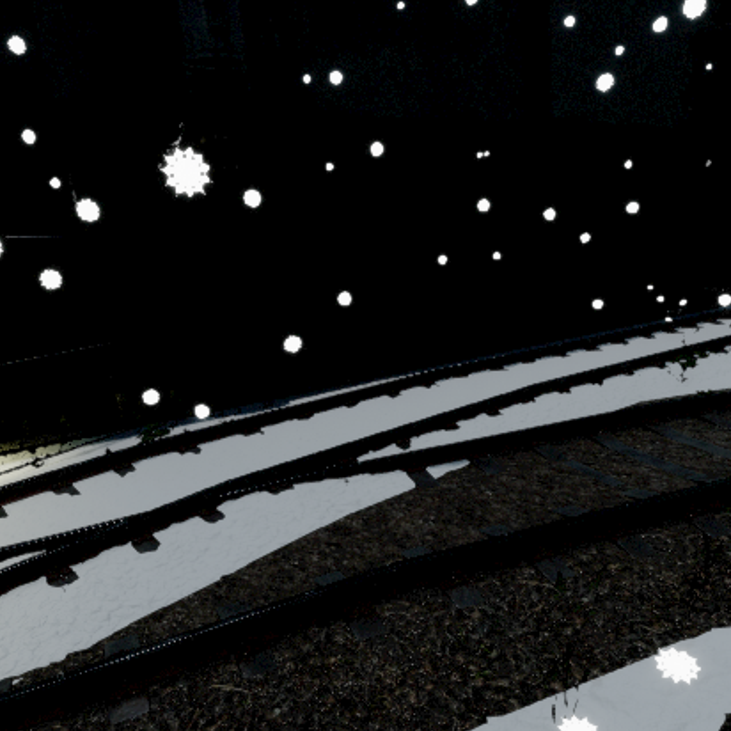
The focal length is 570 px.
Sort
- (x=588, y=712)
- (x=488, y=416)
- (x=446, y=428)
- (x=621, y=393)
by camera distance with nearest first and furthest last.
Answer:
(x=588, y=712)
(x=446, y=428)
(x=488, y=416)
(x=621, y=393)

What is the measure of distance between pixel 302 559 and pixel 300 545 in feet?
0.81

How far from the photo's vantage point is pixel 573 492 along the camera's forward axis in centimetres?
535

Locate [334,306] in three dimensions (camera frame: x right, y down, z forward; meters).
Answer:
(-0.66, -1.13, 11.84)

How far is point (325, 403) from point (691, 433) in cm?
483

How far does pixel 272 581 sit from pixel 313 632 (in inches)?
30.6

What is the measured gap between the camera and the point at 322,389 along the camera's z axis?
11.3m

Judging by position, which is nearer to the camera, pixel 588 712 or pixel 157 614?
pixel 588 712

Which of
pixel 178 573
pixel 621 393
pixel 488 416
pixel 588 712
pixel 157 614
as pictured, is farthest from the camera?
pixel 621 393

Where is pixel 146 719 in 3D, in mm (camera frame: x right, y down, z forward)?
(-1188, 1926, 2834)

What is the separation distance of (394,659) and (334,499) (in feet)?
7.48

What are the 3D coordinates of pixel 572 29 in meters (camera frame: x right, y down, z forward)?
(4.51, -7.25, 13.60)

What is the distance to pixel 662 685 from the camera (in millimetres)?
3017

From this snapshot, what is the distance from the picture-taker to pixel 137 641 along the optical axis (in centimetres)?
348

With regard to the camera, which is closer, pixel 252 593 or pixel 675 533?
pixel 252 593

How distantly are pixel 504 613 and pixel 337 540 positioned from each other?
1617 mm

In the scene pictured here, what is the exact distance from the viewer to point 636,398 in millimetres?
8539

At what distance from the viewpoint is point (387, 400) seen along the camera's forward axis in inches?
357

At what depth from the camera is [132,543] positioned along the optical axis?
4.60m

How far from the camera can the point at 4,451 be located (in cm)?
857

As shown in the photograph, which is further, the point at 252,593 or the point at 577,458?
the point at 577,458

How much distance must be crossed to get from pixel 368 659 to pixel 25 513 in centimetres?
420

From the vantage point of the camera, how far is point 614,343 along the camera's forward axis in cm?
1283
